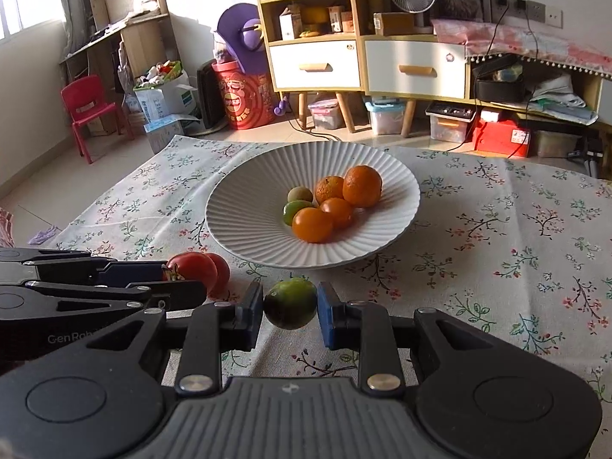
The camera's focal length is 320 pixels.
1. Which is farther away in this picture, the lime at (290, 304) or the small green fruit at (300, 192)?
small green fruit
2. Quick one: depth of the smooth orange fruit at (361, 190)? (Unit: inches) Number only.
11.1
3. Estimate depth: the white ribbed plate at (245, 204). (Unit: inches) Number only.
12.7
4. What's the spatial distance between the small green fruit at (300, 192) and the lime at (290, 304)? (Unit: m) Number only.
0.199
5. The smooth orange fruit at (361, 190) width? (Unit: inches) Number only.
1.4
